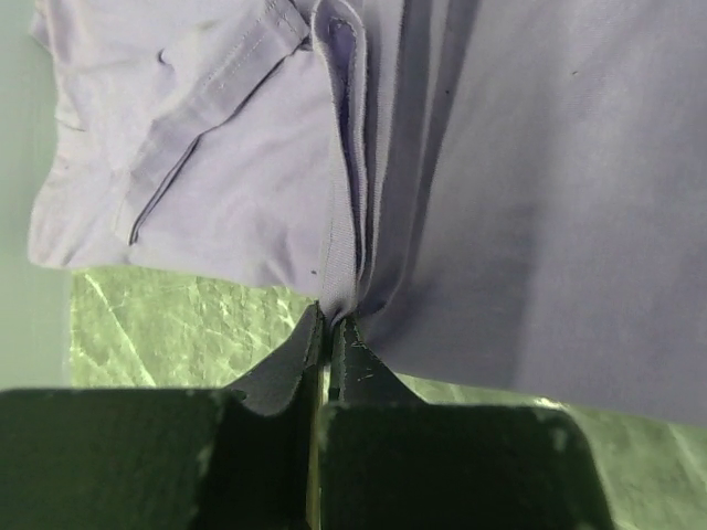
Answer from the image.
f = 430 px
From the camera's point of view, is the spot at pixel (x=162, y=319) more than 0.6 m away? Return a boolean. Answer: false
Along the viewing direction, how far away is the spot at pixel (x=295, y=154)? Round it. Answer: 22 cm
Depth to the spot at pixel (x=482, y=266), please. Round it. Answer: 17 cm
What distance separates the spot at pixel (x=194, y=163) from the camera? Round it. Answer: 26 cm
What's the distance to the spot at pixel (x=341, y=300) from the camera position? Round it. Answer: 14 cm
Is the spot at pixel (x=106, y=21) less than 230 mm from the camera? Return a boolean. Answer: false
